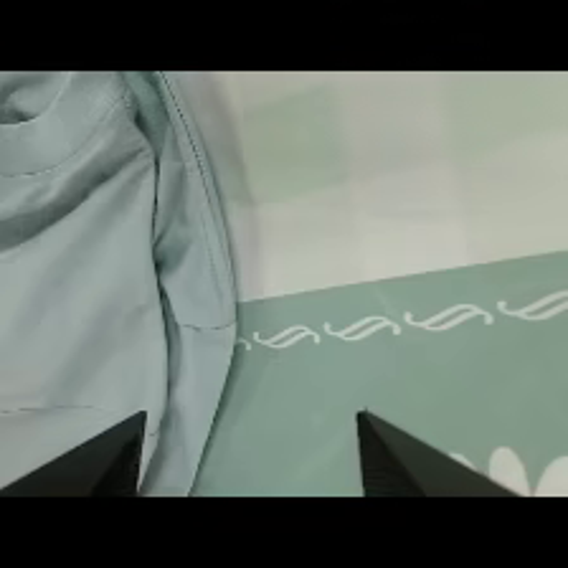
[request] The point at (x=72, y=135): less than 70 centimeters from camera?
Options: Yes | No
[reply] Yes
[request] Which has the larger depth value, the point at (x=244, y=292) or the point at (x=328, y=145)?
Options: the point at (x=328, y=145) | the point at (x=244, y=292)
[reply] the point at (x=244, y=292)
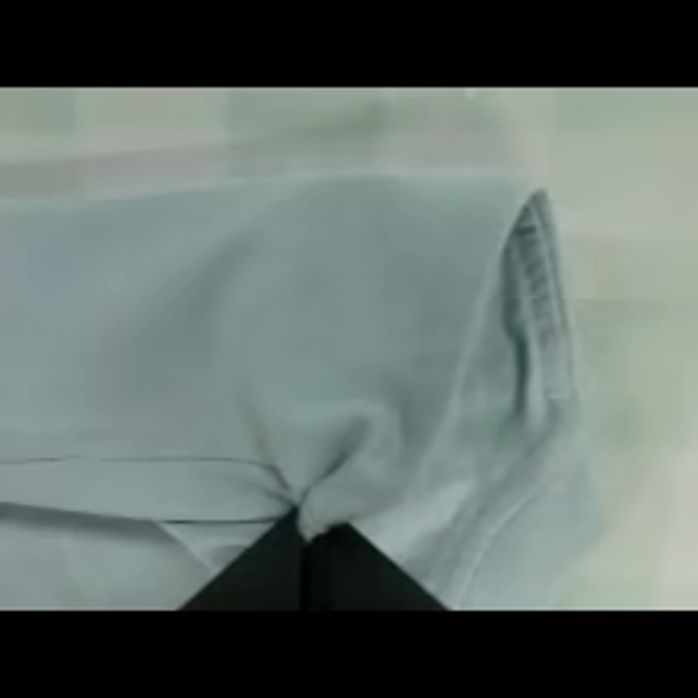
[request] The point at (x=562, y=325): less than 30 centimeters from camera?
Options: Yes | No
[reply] Yes
